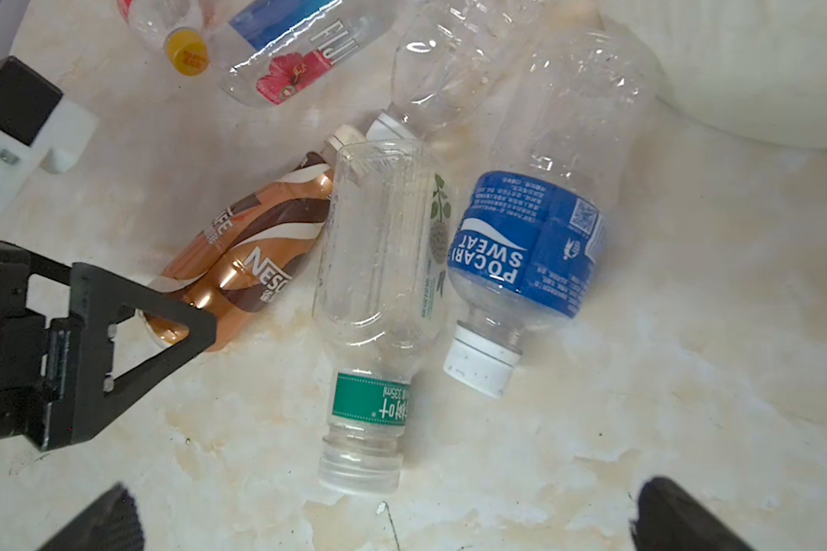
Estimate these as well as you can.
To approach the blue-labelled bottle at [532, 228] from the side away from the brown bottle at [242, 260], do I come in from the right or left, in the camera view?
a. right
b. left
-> a
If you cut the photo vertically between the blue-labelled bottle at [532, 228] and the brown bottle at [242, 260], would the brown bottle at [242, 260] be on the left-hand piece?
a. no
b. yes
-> b
